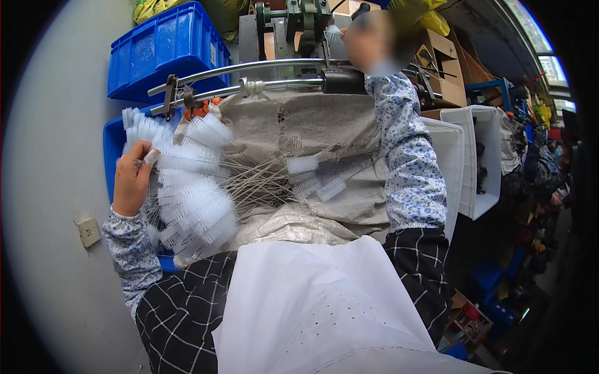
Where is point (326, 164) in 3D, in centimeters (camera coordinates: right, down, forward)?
(8.8, -6.9, 51.1)

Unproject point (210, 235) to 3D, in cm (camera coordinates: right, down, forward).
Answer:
(-12.9, 7.0, 27.3)

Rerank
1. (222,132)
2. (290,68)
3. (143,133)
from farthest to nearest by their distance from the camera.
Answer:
(143,133), (290,68), (222,132)

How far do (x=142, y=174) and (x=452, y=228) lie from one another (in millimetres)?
1091

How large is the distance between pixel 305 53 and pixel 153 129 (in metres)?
0.49

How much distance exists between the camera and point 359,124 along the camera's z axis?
0.43 m

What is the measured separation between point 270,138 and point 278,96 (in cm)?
9.9

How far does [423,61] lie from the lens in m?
0.32

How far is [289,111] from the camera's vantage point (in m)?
0.41

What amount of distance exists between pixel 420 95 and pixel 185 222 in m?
0.51

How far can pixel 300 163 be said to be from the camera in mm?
426

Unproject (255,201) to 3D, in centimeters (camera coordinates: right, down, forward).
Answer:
(-9.3, 2.8, 46.2)

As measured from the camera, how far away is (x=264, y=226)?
1.260 ft

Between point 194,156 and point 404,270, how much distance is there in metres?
0.38

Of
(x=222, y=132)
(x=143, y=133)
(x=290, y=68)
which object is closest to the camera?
(x=222, y=132)

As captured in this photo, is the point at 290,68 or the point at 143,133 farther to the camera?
the point at 143,133

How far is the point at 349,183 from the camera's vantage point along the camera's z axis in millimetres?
489

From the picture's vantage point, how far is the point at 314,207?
0.45m

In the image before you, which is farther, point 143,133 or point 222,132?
point 143,133

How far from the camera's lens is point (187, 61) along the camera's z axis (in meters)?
0.41

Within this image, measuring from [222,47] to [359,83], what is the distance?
80.2 cm

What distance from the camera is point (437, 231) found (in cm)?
19.9
